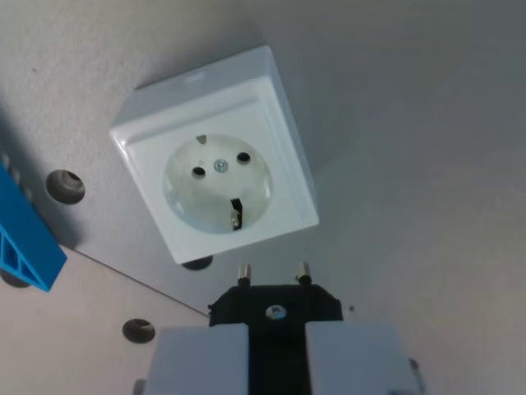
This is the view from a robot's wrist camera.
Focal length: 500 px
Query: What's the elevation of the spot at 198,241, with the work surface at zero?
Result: 49 mm
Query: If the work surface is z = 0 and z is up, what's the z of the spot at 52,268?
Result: 20 mm
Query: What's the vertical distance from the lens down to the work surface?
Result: 213 mm
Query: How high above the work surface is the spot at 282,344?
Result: 128 mm
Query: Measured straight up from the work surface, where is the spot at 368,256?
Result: 0 mm
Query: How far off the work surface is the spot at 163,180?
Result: 50 mm
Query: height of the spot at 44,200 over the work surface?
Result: 0 mm
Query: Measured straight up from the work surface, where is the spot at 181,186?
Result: 40 mm
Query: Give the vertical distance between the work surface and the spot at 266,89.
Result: 46 mm
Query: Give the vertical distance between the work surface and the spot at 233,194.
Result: 33 mm
